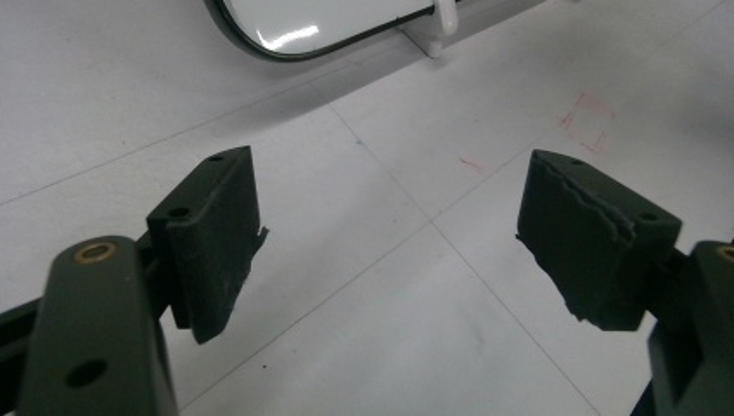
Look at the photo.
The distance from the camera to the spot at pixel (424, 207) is 17.1 centimetres.
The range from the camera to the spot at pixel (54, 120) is 14.9 centimetres.
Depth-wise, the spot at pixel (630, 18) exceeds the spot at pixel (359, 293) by 16.3 centimetres.
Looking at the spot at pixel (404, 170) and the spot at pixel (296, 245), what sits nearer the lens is the spot at pixel (296, 245).
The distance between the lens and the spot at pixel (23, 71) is 15.5 centimetres.
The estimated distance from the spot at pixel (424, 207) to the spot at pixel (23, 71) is 17.9 centimetres.
